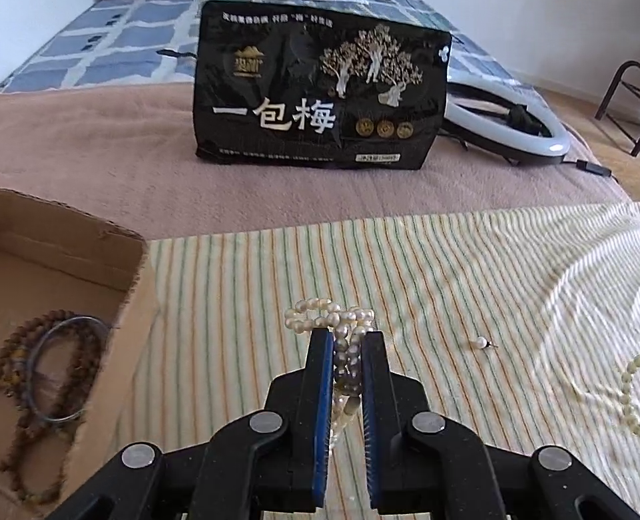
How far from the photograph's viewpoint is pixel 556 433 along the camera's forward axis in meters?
0.234

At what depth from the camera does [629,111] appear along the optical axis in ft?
5.651

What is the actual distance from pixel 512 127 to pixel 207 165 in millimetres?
438

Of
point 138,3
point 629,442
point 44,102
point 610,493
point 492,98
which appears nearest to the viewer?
point 610,493

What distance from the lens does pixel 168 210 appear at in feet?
1.066

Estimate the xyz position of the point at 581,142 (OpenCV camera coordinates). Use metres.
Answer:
(0.449, -0.199, 0.585)

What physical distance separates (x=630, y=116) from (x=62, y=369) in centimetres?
259.5

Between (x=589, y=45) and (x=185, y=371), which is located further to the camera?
(x=589, y=45)

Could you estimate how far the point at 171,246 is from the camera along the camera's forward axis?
0.974 feet

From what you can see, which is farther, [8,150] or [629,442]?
[8,150]

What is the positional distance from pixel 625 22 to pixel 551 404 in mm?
2242

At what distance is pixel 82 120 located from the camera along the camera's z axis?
15.51 inches

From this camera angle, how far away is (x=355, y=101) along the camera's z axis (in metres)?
0.361

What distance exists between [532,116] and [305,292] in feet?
1.690

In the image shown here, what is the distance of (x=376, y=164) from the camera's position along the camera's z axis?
0.405 m

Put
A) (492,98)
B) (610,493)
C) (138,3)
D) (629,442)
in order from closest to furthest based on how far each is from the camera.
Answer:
(610,493)
(629,442)
(492,98)
(138,3)

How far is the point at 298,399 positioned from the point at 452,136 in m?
0.454

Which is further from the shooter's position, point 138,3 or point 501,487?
point 138,3

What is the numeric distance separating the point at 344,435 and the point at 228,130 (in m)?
0.271

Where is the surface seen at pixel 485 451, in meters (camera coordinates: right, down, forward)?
(0.031, 0.038, 0.069)

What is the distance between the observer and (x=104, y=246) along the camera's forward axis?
0.754 ft

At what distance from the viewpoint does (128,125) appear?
0.400 metres

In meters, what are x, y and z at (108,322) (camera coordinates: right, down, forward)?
(-0.137, 0.041, 0.238)
